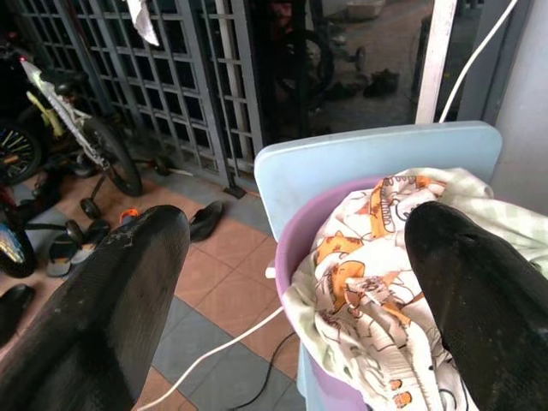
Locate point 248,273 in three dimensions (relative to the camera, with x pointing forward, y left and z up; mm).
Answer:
(1131, 97, -226)

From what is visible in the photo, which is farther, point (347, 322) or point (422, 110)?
point (422, 110)

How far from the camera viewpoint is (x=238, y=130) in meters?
1.331

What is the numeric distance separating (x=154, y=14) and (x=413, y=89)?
935 millimetres

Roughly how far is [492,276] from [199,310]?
1.069m

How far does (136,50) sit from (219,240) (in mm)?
856

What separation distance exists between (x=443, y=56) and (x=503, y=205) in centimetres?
68.4

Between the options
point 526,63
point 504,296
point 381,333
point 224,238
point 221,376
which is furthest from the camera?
point 224,238

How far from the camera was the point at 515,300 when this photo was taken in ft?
0.201

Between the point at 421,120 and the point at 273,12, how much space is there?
579 mm

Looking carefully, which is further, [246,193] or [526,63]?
[246,193]

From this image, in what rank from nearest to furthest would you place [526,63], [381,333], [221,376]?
[381,333] → [526,63] → [221,376]

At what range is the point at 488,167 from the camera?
53.0 centimetres

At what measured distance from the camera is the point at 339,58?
1074 mm

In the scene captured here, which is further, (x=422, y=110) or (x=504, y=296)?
(x=422, y=110)

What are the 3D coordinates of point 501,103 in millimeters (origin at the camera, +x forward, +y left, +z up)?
(793, -519, 237)

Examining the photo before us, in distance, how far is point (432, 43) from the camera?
909 millimetres

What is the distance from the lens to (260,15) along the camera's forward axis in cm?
111.4

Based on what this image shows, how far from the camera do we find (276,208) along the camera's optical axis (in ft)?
1.811

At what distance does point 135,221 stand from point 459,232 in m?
0.077

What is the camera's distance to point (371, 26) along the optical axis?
0.987 m

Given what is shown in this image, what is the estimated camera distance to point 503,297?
0.208 feet

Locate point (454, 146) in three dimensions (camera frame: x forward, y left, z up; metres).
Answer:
(0.514, -0.265, 0.087)
